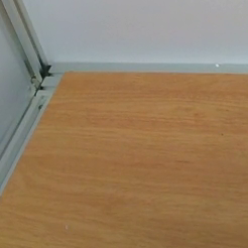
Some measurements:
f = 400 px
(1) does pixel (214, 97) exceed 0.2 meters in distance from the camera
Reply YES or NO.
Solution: YES
